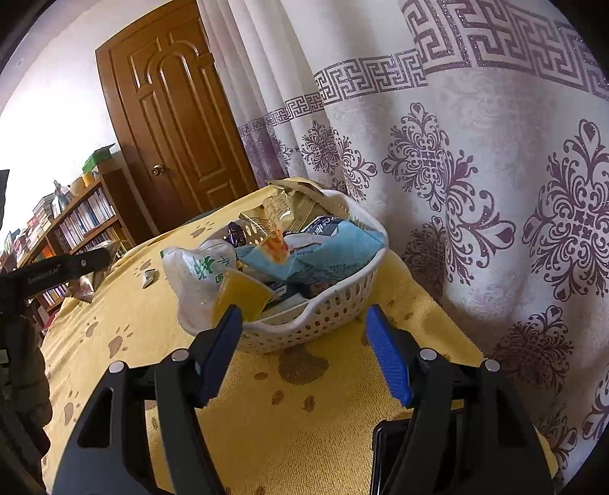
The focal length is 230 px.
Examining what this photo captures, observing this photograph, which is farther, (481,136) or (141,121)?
(141,121)

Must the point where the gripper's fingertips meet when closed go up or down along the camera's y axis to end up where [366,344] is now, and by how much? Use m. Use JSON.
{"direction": "down", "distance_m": 0.035}

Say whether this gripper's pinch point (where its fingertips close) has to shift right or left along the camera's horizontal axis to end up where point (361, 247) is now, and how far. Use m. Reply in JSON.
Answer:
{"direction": "right", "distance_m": 0.036}

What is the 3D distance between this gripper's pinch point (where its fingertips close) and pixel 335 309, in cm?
2.7

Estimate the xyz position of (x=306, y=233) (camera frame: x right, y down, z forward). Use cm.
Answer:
(0.3, -1.1, 16.7)

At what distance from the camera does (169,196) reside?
1303 millimetres

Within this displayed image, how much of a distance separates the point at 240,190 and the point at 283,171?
487mm

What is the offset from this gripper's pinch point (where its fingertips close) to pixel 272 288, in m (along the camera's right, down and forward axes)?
(-0.022, -0.010, 0.027)

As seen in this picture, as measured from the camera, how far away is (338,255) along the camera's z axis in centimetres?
14.8

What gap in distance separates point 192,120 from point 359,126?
1.294m

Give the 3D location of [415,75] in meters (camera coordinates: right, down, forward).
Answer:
(0.133, -0.205, 0.194)

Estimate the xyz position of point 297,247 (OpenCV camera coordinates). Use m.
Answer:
(-0.003, -0.002, 0.159)

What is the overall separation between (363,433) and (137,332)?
1.034ft

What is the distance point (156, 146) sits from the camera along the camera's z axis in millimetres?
1137

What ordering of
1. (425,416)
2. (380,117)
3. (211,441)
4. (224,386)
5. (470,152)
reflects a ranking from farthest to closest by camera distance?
(380,117), (224,386), (211,441), (470,152), (425,416)

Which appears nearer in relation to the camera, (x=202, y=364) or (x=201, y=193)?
(x=202, y=364)

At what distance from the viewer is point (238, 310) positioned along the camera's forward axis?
11.1cm

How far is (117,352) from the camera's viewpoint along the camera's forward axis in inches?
9.23

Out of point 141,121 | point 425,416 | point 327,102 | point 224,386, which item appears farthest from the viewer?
point 141,121

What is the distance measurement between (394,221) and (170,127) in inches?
55.41

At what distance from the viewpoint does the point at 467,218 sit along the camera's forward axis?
120 mm

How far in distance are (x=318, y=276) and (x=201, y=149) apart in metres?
1.383

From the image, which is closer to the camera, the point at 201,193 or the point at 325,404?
the point at 325,404

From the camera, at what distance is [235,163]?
131.4 centimetres

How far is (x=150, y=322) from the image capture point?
0.271 metres

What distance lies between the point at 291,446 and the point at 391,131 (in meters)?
0.339

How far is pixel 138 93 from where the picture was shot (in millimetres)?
938
